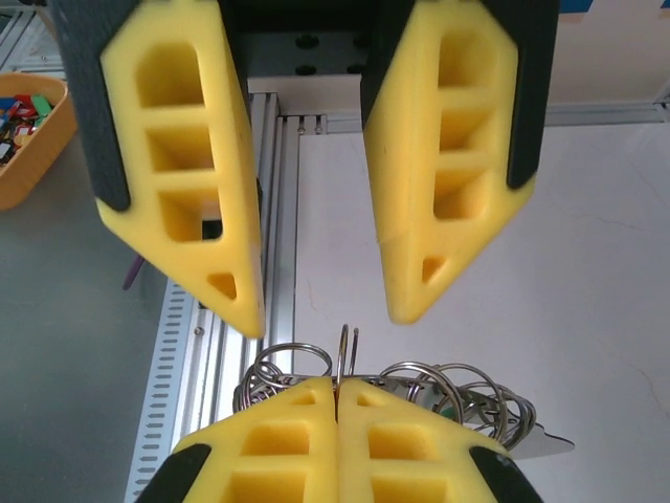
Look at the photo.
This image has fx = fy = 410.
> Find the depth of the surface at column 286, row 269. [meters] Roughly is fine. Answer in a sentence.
The surface at column 286, row 269 lies at roughly 0.56 m from the camera.
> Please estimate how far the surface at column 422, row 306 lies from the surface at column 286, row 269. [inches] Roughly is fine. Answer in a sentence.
A straight line from the surface at column 422, row 306 to the surface at column 286, row 269 would be 19 in long.
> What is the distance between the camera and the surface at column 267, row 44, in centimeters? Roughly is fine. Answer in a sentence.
The surface at column 267, row 44 appears at a camera distance of 11 cm.
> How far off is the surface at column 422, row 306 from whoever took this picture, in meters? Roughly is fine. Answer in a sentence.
From where the picture was taken, the surface at column 422, row 306 is about 0.09 m away.
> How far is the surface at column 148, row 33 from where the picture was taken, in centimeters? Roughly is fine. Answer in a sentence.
The surface at column 148, row 33 has a depth from the camera of 6 cm.
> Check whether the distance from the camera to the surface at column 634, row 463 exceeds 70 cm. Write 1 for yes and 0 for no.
0
